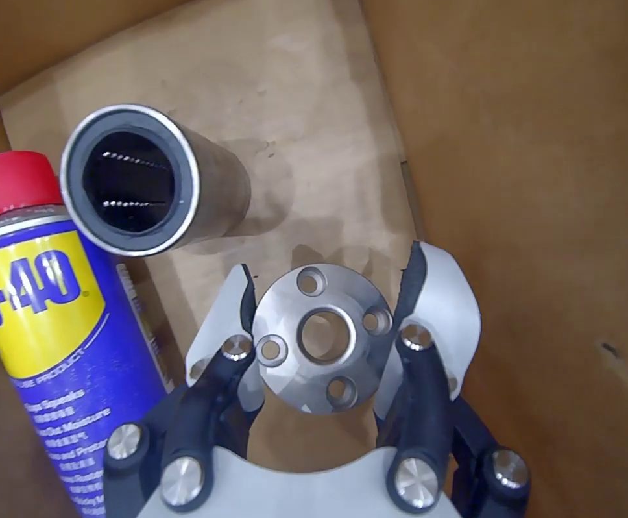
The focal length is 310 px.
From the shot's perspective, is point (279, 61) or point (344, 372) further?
point (279, 61)

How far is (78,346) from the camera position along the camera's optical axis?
12.8 cm

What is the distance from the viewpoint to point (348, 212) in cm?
17.2

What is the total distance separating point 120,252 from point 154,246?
1.2cm

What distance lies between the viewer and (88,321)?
132mm

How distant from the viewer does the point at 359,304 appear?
116mm

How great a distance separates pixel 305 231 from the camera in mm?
175

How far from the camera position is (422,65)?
0.113 meters

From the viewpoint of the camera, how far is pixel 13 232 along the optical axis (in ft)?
0.402

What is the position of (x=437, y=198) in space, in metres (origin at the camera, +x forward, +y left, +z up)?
(0.139, -0.054, 0.027)

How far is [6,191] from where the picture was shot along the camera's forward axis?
0.132 m

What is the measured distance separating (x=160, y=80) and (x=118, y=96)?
0.026 metres

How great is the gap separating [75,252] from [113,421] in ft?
0.254

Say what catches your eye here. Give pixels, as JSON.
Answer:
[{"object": "round flange", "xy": [321, 341]}]

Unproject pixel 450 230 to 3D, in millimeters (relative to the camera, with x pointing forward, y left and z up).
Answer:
(135, -58, 12)

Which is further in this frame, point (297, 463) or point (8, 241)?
point (297, 463)

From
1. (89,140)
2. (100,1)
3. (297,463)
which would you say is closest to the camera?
(89,140)

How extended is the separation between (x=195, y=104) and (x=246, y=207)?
6.2cm
